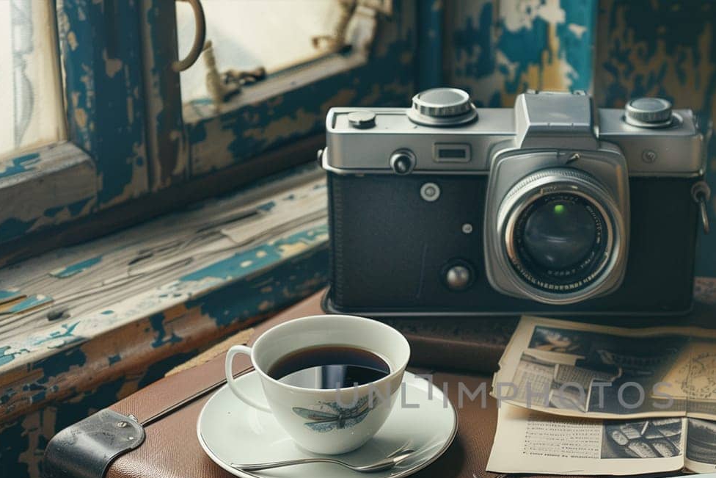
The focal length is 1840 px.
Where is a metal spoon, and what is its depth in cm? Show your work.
Pixel: (335, 460)
Edge pixels: (229, 465), (415, 451)
Size in pixels = sqrt((415 - 229)^2 + (465 - 451)^2) = 187 px
Physical size ≈ 10.5 cm
Depth = focal length * physical size / size in pixels = 1840 * 10.5 / 187 = 103.3 cm
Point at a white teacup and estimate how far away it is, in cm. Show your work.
Pixel: (323, 404)
Edge pixels: (225, 376), (399, 385)
Size in pixels = sqrt((399 - 225)^2 + (385 - 376)^2) = 174 px
Physical size ≈ 9.7 cm
Depth = focal length * physical size / size in pixels = 1840 * 9.7 / 174 = 102.6 cm
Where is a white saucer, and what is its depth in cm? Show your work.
Pixel: (272, 440)
Edge pixels: (199, 440), (455, 434)
Size in pixels = sqrt((455 - 199)^2 + (440 - 434)^2) = 256 px
Physical size ≈ 14.8 cm
Depth = focal length * physical size / size in pixels = 1840 * 14.8 / 256 = 106.4 cm
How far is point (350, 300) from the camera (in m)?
1.18
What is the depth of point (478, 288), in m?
1.18
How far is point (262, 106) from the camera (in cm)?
139.7
